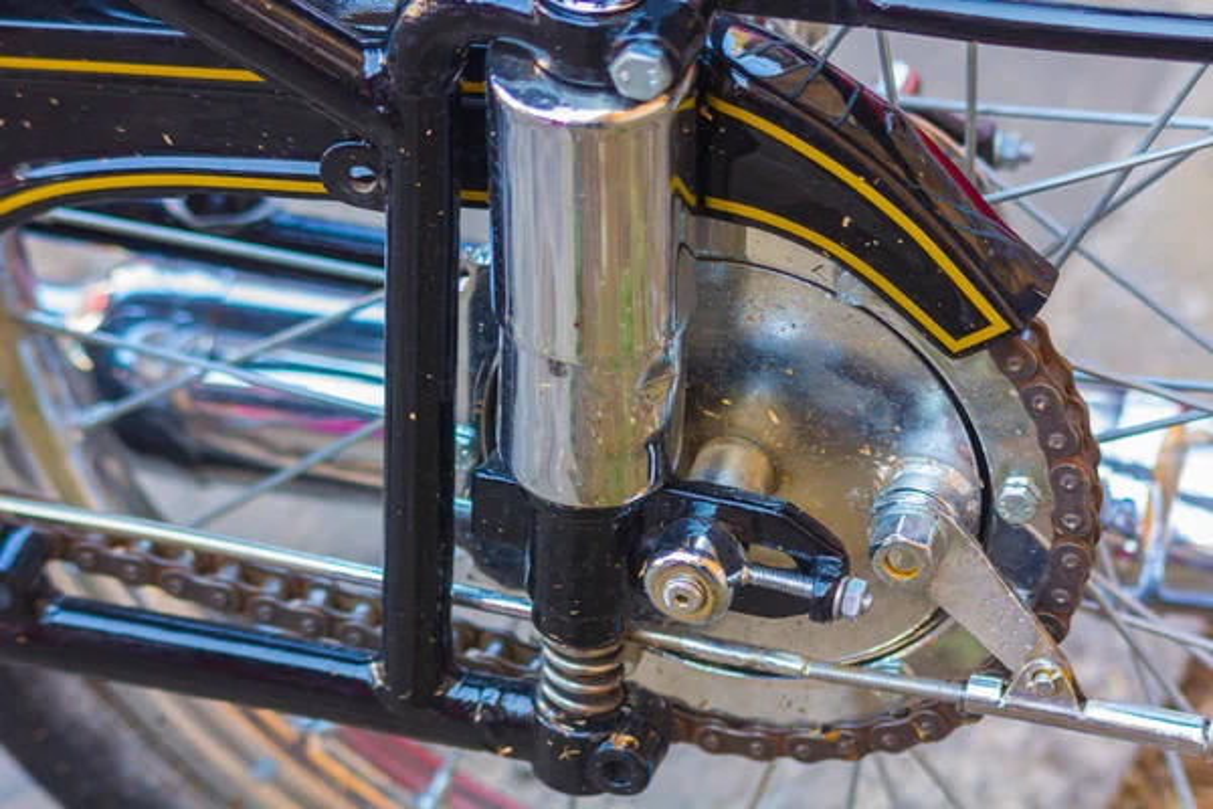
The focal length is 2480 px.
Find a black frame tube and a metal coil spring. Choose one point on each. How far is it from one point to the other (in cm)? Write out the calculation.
Black frame tube: at (421, 405), depth ≈ 76.9 cm
Metal coil spring: at (581, 680), depth ≈ 81.4 cm
Offset in the image plane ≈ 10.3 cm
Depth offset = 81.4 - 76.9 = 4.5 cm
Total distance = √(offset in the image plane² + depth offset²) = √(10.3² + 4.5²) = 11.2 cm
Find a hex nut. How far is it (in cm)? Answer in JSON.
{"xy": [688, 585], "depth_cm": 76.8}
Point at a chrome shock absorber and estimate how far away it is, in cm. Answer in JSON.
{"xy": [587, 377], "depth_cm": 72.0}
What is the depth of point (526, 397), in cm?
73.4
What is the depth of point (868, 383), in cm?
80.2
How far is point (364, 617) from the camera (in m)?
0.956
